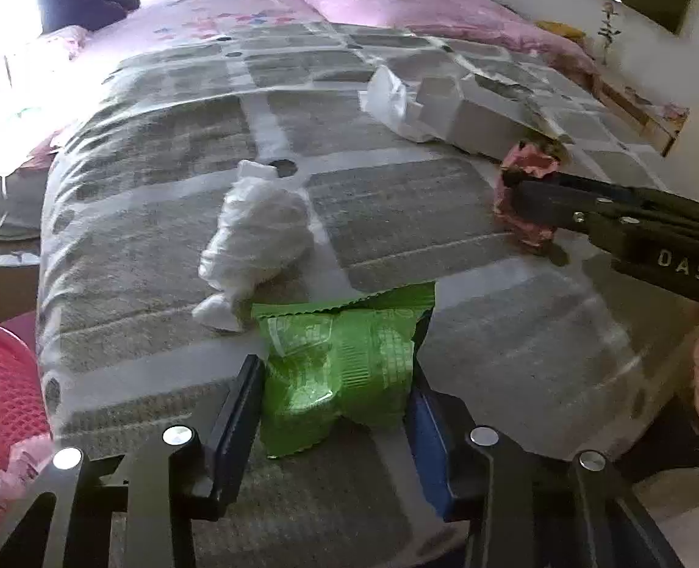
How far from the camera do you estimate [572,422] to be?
131 millimetres

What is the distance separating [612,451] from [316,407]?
0.134 meters

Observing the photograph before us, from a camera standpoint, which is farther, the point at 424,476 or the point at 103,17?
the point at 103,17

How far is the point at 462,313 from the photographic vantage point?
0.157 m

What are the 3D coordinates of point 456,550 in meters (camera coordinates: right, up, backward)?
(0.037, -0.089, -0.100)

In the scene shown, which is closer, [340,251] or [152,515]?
[152,515]

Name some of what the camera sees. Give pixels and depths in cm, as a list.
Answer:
- bed (156, 245): 15.5 cm
- white crumpled tissue (258, 233): 12.7 cm
- green snack wrapper (341, 363): 10.6 cm

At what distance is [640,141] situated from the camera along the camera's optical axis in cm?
35.1

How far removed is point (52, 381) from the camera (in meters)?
0.111

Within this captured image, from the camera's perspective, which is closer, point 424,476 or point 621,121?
point 424,476

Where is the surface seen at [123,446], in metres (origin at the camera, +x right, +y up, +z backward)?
(-0.076, -0.056, -0.102)

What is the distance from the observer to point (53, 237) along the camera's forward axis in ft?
0.505

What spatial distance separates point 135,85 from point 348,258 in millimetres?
249

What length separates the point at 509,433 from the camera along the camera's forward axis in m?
0.126

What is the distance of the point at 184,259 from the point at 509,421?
149 mm

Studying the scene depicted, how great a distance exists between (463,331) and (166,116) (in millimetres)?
227

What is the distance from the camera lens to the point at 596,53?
1463 mm

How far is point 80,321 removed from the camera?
12.6cm
